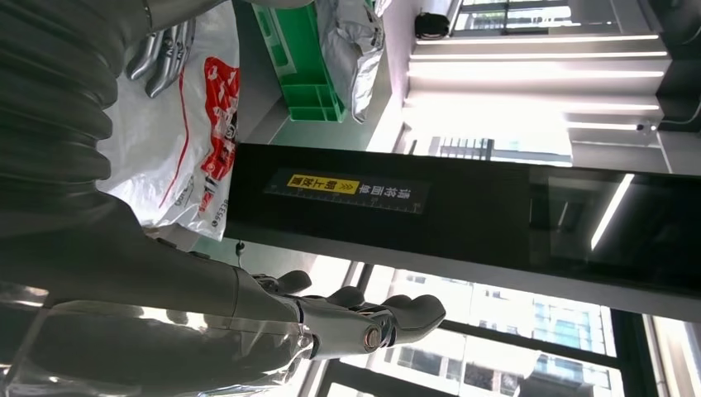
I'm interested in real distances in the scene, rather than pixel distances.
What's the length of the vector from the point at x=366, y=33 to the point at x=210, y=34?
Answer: roughly 238 millimetres
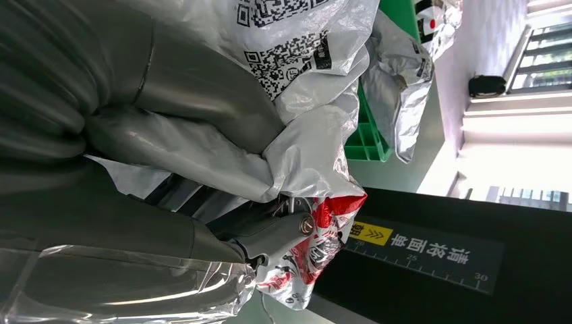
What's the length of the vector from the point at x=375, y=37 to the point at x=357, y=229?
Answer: roughly 276 millimetres
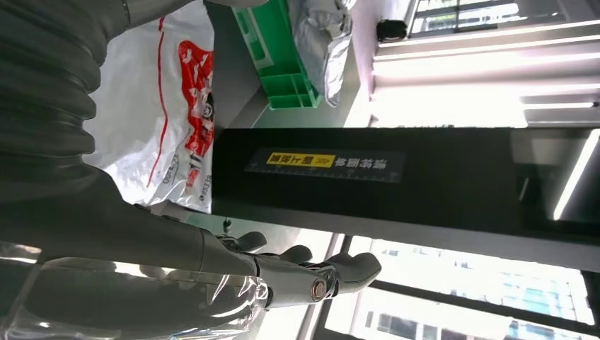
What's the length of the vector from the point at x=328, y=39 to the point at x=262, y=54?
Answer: roughly 162 millimetres
